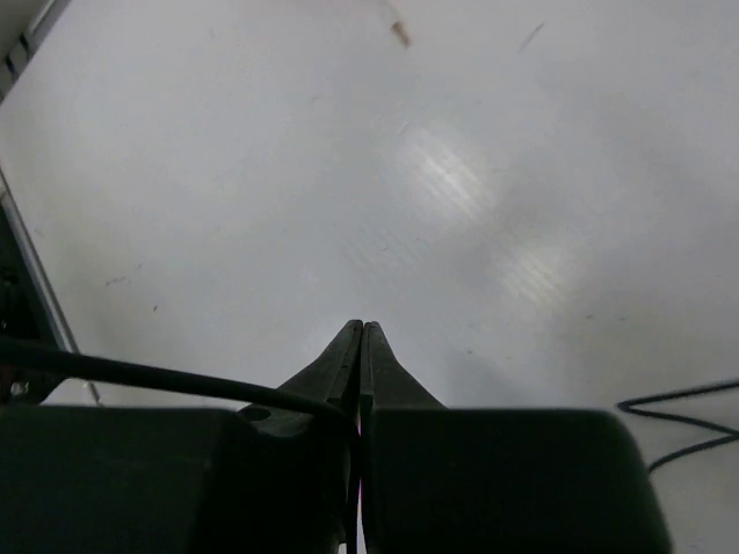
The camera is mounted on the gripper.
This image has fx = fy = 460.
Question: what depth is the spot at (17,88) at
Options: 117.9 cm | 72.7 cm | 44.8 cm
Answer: 44.8 cm

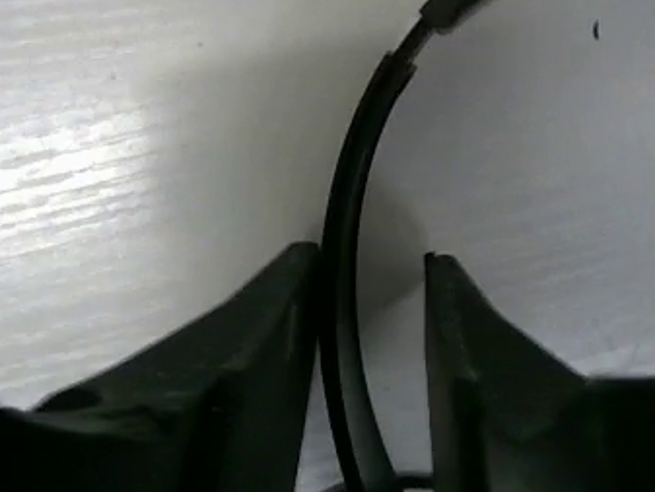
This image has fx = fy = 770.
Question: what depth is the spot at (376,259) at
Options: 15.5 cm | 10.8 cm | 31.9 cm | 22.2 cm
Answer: 15.5 cm

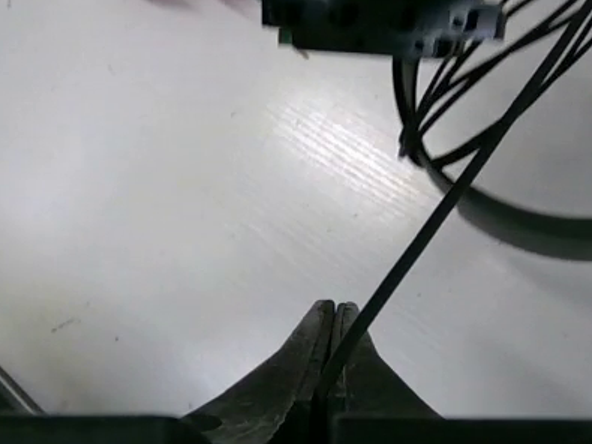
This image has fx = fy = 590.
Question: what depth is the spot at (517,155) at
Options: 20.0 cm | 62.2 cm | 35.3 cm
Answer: 35.3 cm

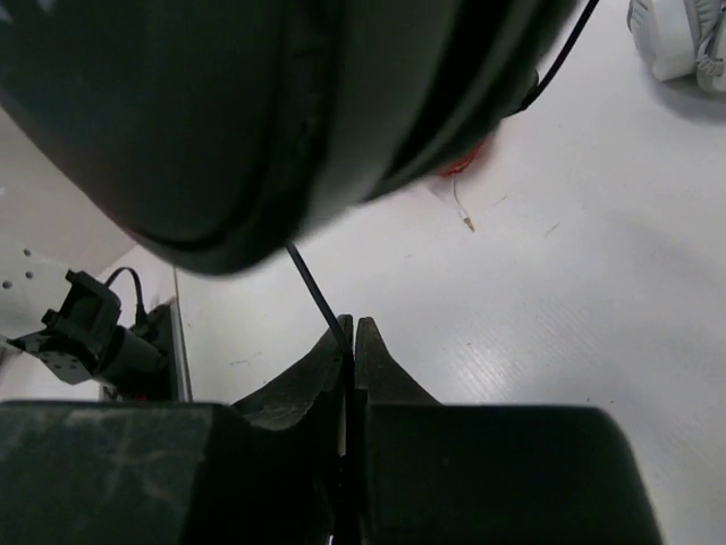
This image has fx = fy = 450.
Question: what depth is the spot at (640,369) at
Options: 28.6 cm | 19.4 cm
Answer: 28.6 cm

